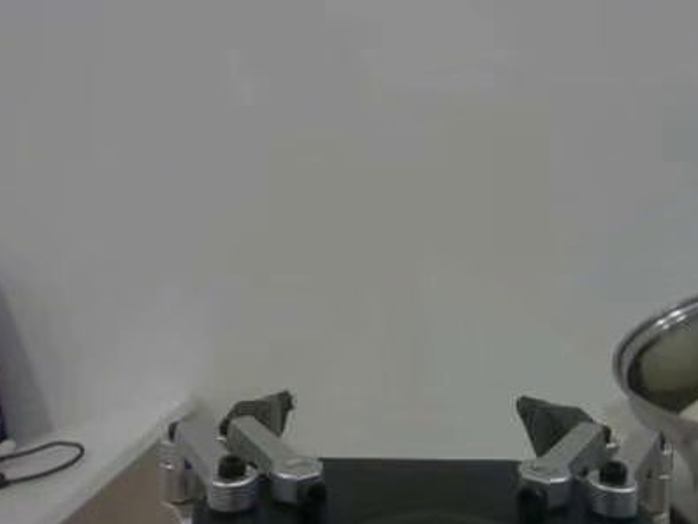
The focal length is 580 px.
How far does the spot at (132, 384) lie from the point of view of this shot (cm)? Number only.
77.2
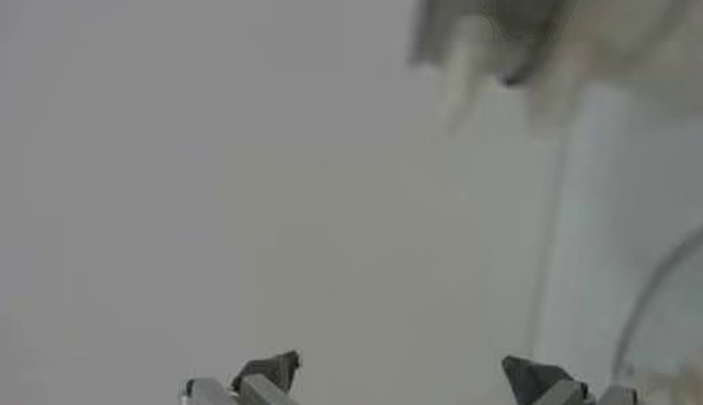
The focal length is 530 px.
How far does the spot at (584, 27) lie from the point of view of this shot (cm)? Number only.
26.9
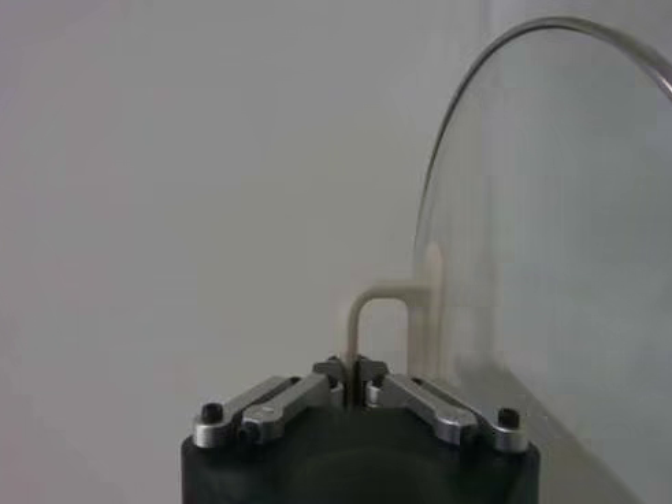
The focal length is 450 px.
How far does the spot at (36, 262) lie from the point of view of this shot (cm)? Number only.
54.1
